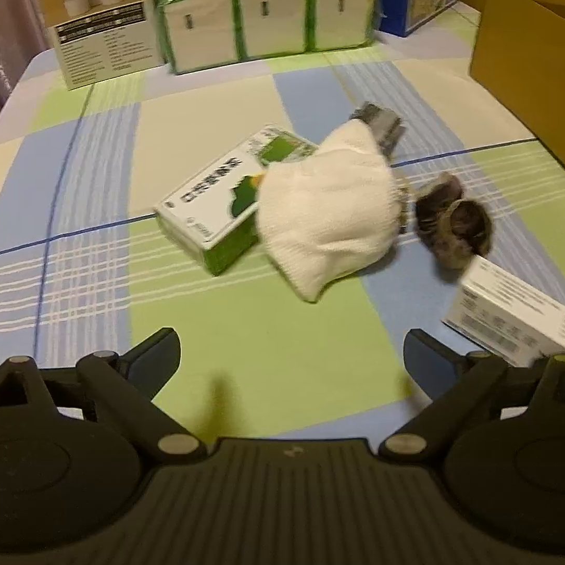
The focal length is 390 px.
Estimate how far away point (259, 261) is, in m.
0.251
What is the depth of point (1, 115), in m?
0.388
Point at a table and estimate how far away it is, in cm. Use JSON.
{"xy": [96, 201], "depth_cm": 28.9}
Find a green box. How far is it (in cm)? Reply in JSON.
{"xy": [220, 205], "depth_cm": 24.2}
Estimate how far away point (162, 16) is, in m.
0.351
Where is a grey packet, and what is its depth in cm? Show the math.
Position in the image: (380, 122)
Endpoints: (362, 104), (398, 142)
Span in the image = sqrt((398 - 362)^2 + (142 - 104)^2) = 52 px
Physical span: about 4.4 cm
Depth = focal length * physical span / span in the image = 390 * 4.4 / 52 = 33.0 cm
